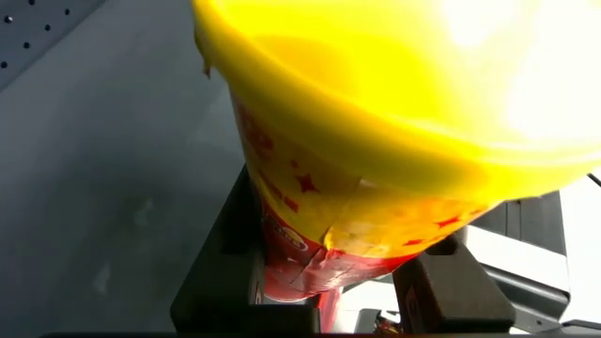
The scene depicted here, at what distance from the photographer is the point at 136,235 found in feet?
0.705

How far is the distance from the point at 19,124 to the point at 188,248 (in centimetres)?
16.4

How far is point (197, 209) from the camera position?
0.228 meters

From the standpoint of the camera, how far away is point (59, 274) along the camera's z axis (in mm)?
198

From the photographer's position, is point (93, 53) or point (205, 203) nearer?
point (205, 203)

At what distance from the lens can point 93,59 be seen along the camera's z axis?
27.4 centimetres

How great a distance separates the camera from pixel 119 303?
0.196 metres

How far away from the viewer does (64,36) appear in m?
0.282

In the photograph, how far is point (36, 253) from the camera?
0.202m

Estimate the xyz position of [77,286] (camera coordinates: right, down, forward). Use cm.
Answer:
(-14.1, 6.9, 19.6)

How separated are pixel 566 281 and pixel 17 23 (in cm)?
63.4

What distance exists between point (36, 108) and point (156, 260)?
160 millimetres

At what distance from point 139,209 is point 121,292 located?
5.6 cm

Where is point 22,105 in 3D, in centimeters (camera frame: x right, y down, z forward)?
(-21.7, -5.8, 24.1)

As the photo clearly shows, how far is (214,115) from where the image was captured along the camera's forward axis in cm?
26.7

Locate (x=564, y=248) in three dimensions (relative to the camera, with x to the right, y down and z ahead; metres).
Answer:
(0.358, 0.093, 0.412)

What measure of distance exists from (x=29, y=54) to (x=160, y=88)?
0.350 feet

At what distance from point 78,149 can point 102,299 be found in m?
0.114

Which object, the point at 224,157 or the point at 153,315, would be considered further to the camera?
the point at 224,157

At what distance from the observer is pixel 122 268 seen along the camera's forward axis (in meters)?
0.205

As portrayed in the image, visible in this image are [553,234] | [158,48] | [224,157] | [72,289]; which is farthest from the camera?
[553,234]

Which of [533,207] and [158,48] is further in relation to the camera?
[533,207]

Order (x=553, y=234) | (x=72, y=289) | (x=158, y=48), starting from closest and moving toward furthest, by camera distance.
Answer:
(x=72, y=289) → (x=158, y=48) → (x=553, y=234)
